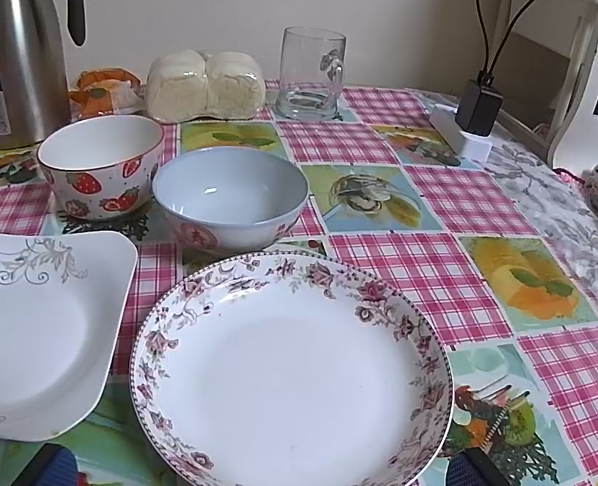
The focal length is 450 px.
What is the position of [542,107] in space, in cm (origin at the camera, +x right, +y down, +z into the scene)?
(54.5, -32.2, 86.1)

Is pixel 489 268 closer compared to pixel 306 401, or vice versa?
pixel 306 401

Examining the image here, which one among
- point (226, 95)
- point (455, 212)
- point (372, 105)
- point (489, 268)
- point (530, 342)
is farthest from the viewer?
point (372, 105)

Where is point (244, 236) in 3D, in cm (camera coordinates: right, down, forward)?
(-3.4, -0.5, 28.3)

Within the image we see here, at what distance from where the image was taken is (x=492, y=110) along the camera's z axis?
1.703ft

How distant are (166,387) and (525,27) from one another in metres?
0.799

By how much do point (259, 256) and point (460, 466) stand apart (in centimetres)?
21.5

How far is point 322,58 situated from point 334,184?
7.41 inches

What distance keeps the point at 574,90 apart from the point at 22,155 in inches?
29.46

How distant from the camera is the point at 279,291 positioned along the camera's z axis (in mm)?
297

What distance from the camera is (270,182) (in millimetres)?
360

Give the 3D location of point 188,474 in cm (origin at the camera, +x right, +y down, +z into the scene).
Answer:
(-4.7, 9.9, 16.9)

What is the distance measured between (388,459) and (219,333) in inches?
4.99

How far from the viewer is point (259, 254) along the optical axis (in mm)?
294

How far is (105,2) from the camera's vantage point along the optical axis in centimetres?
56.5

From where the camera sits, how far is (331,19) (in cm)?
67.5

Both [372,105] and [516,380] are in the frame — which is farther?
[372,105]

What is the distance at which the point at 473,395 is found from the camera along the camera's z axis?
259mm

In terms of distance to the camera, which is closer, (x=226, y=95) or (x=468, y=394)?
(x=468, y=394)

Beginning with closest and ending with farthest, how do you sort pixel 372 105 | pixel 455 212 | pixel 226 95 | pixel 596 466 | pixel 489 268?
pixel 596 466, pixel 489 268, pixel 455 212, pixel 226 95, pixel 372 105

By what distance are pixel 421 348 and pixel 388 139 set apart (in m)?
0.345

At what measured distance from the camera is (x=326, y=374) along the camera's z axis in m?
0.253

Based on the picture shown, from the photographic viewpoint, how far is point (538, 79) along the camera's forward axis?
0.804 metres
